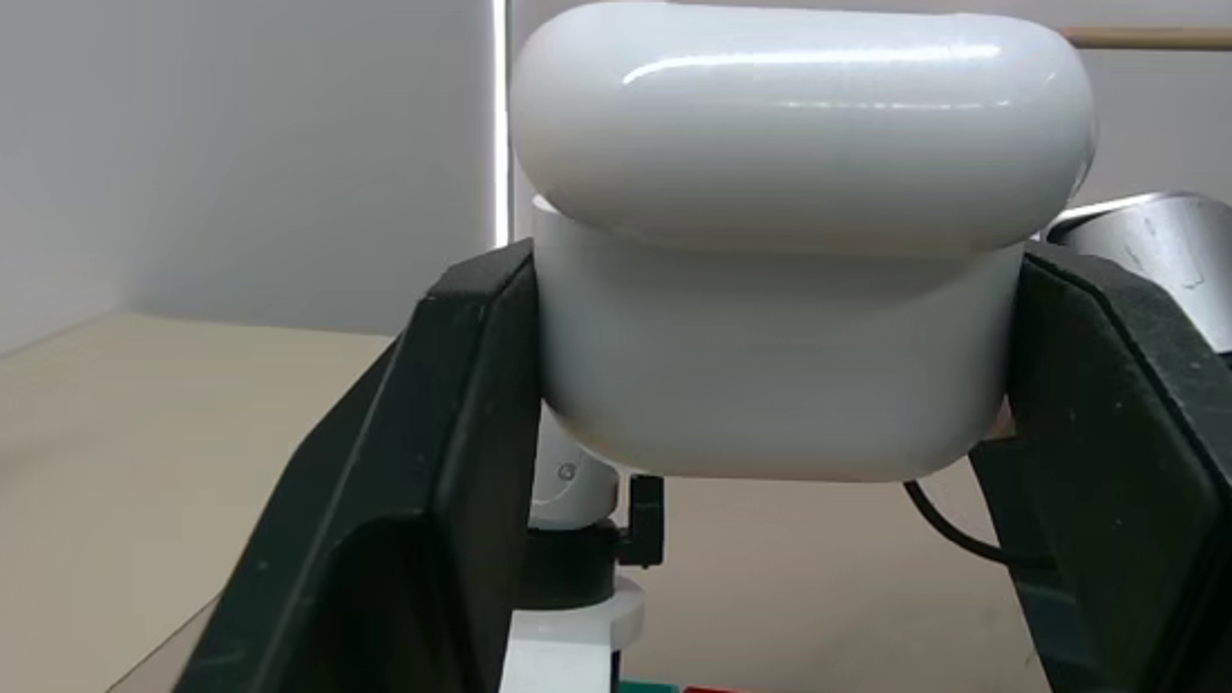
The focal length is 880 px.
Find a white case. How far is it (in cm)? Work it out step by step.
Position in the image: (794, 264)
Edges: (533, 232), (1022, 254)
Size in pixels = √((1022 - 533)² + (254 - 232)²) = 489 px
Actual size ≈ 4.8 cm
Distance = focal length · actual size / size in pixels = 880 · 4.8 / 489 = 8.6 cm
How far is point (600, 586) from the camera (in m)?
0.31
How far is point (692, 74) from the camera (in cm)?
7.2
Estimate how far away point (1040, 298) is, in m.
0.09
